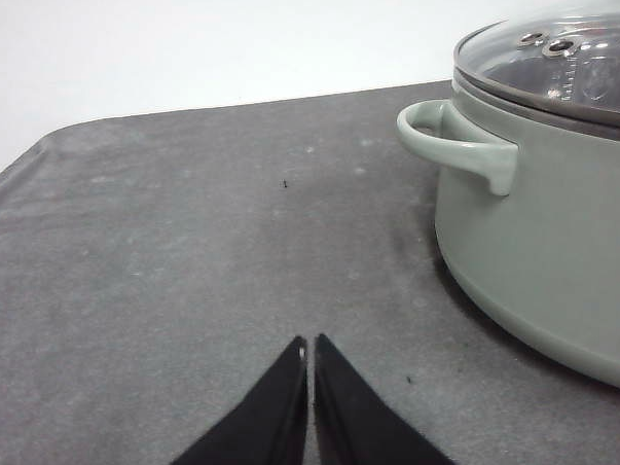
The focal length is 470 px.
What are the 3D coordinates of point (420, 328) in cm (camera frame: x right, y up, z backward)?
(6.8, -6.0, -28.9)

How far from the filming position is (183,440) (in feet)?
0.79

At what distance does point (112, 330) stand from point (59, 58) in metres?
0.53

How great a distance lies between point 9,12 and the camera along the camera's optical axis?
25.33 inches

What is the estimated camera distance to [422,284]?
32.5cm

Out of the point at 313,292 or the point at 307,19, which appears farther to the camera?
the point at 307,19

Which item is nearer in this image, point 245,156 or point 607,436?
point 607,436

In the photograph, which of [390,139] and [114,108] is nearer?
[390,139]

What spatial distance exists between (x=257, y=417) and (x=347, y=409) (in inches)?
0.66

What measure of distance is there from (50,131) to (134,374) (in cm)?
58.7

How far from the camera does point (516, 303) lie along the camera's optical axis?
9.19 inches

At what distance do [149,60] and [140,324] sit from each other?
0.49 meters

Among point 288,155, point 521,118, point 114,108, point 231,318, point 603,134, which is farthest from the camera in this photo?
point 114,108

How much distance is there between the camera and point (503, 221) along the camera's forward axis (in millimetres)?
223

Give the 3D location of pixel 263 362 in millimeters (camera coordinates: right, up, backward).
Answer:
(-28, -78, -279)

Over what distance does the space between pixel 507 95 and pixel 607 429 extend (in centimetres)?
16.5

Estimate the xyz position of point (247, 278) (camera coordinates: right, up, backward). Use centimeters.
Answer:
(-4.7, -3.5, -35.2)

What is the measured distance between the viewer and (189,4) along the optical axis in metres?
0.65

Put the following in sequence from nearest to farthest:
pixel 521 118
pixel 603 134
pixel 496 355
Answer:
pixel 603 134 < pixel 521 118 < pixel 496 355

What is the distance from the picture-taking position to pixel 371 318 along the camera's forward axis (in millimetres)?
302

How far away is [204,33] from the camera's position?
26.37 inches

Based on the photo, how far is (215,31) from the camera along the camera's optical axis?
26.33 inches

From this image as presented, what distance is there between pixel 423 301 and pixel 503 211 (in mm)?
107
